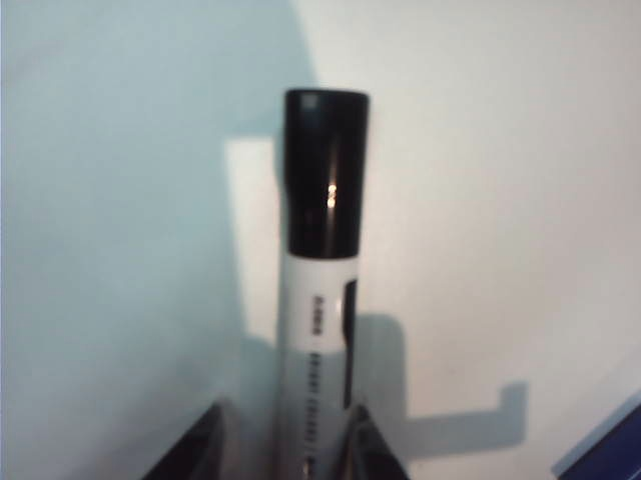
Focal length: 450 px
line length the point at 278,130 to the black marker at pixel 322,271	3 centimeters
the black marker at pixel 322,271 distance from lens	7 centimeters
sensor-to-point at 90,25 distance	7 centimeters
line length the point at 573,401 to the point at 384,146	8 centimeters
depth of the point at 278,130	8 centimeters
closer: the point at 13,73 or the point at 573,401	the point at 13,73
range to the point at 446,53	8 centimeters
